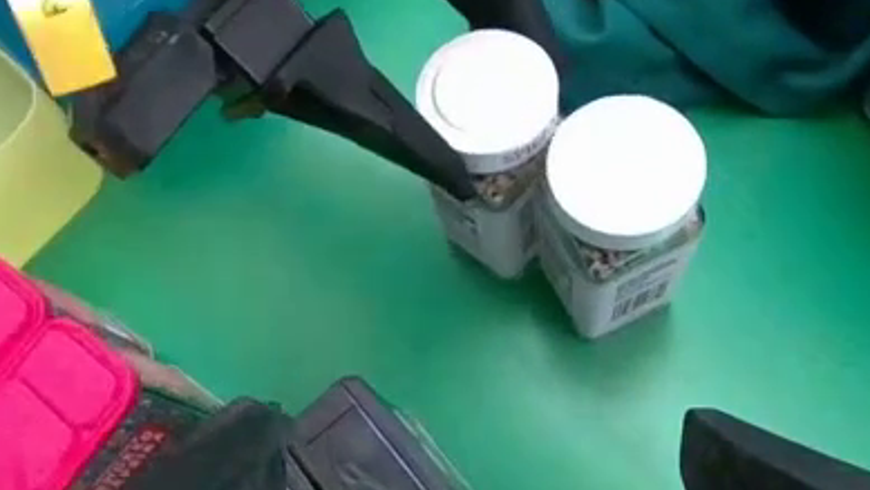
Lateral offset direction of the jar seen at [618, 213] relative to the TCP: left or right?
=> To center on the jar seen at [618, 213], the arm must translate right.
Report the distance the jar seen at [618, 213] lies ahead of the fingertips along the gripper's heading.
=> Moving straight along its axis, the tool tip reaches the level of the jar seen at [618, 213] after 0.107 m.
